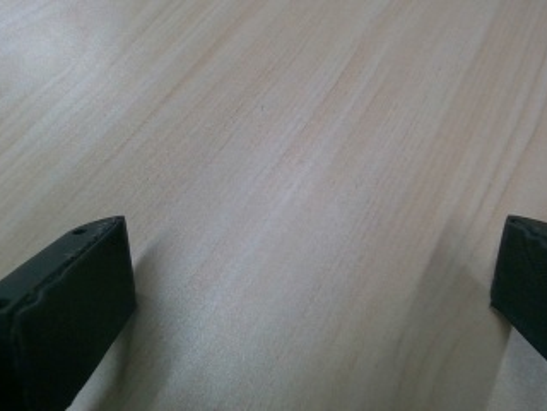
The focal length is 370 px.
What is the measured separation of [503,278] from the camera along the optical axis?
83mm

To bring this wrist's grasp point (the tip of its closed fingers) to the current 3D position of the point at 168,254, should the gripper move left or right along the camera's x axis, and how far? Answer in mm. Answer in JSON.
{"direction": "left", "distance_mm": 39}

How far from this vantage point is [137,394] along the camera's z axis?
0.284ft

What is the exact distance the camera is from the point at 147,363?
3.53 inches

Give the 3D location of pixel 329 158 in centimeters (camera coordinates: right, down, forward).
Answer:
(1.7, -1.5, 11.7)

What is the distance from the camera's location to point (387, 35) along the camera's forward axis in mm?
143

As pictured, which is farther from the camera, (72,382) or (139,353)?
(139,353)

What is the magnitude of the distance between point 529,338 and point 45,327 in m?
0.091

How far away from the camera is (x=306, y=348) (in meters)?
0.091

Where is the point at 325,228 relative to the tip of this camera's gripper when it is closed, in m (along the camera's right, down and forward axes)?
(0.005, -0.001, -0.008)

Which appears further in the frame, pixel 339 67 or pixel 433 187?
pixel 339 67

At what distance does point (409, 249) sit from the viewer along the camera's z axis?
0.103 meters

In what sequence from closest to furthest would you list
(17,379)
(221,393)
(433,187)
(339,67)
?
(17,379) → (221,393) → (433,187) → (339,67)

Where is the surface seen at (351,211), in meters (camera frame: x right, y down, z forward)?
(0.023, 0.002, 0.108)

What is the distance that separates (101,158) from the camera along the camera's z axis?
0.117 meters

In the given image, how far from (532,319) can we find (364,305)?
36 millimetres

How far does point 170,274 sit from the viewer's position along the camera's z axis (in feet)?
0.327

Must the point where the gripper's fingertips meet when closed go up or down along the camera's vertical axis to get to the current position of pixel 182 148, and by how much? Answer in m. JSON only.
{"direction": "up", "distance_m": 0.026}

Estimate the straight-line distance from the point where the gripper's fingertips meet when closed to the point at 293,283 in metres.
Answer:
0.020

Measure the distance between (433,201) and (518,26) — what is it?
92 millimetres

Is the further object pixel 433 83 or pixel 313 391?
pixel 433 83

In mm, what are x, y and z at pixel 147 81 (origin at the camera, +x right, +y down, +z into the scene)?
(-45, -44, 131)

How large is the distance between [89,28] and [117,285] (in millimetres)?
115

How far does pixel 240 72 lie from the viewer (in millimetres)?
134

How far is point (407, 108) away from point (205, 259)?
8.4cm

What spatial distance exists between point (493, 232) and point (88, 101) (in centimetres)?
13.5

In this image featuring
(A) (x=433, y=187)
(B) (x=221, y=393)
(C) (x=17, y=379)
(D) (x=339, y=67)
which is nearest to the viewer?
(C) (x=17, y=379)
